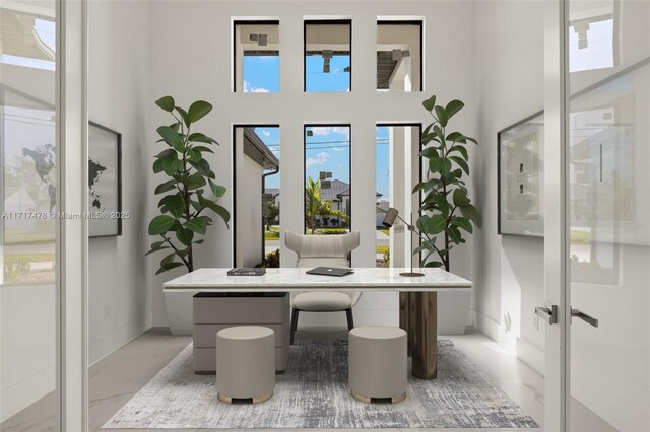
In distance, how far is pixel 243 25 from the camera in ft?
16.0

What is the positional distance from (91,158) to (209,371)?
6.13ft

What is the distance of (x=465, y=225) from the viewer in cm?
409

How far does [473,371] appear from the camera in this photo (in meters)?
3.30

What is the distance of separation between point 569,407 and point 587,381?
12cm

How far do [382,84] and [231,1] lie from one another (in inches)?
72.1

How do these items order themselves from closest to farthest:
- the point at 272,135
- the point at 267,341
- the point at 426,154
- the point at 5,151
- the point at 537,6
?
the point at 5,151 → the point at 267,341 → the point at 537,6 → the point at 426,154 → the point at 272,135

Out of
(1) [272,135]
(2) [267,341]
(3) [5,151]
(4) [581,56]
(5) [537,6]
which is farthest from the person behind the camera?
(1) [272,135]

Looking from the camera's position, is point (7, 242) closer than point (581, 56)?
Yes

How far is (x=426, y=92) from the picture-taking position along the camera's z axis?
468 cm

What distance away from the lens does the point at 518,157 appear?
3.58 metres

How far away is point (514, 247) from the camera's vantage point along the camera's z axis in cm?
369

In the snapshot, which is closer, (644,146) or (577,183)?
(644,146)

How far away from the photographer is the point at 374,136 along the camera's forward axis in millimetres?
4715

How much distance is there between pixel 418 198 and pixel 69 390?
4.34 meters

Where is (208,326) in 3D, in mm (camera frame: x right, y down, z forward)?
(-837, 793, 3199)

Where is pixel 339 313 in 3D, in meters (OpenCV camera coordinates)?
(0.16, 1.04, 4.70)

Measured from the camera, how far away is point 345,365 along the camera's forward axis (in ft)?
11.2

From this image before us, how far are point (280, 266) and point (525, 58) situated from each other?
297cm

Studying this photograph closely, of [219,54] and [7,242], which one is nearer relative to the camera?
[7,242]

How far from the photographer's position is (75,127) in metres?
1.05

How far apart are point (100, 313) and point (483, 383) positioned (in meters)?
3.02

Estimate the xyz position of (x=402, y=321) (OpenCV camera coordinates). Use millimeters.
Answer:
(641, 875, 3666)
